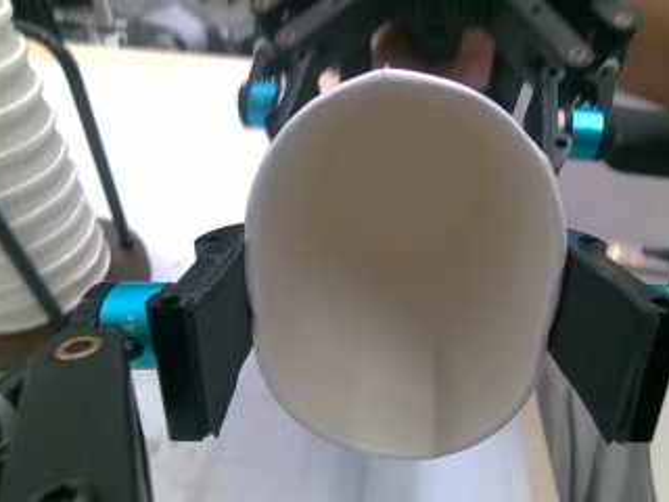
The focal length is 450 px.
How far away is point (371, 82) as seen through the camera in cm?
7.9

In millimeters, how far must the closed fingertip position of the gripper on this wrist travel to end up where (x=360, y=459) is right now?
116

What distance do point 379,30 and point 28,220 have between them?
0.16 m

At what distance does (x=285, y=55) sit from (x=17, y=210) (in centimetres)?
12.9

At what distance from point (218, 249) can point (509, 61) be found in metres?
0.13

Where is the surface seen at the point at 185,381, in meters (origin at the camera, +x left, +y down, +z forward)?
(0.024, 0.021, 0.075)

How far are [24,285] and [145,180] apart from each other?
5.88 inches

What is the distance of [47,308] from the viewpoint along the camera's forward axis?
0.681 feet

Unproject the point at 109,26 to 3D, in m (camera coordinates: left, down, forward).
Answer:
(1.164, -1.167, 2.371)

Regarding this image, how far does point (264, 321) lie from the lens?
0.317ft

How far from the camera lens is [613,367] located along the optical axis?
72 millimetres

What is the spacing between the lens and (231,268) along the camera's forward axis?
85 mm

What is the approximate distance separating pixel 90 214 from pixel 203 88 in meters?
0.28

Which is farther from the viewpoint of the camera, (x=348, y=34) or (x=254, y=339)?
(x=348, y=34)

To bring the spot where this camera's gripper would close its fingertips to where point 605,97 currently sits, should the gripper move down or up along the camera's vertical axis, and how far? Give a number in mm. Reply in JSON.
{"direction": "up", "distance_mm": 53}

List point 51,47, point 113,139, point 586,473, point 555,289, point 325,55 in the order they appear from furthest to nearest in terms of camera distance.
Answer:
1. point 113,139
2. point 586,473
3. point 51,47
4. point 325,55
5. point 555,289

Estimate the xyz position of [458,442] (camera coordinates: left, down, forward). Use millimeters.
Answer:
(-26, 40, 95)

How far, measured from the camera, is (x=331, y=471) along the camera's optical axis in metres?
0.19

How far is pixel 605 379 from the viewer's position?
7.3cm

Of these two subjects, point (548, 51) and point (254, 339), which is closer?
point (254, 339)

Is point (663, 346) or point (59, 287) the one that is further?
point (59, 287)

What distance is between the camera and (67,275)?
221 millimetres

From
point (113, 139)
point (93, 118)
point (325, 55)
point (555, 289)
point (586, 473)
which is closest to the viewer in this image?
point (555, 289)

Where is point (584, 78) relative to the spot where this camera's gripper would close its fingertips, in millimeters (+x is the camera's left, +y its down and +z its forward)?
(-60, -58, 21)

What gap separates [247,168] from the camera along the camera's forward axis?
1.176ft

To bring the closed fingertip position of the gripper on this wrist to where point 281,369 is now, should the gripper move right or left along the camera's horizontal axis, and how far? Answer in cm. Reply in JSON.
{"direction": "left", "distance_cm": 2.6}

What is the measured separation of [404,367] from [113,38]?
257.3cm
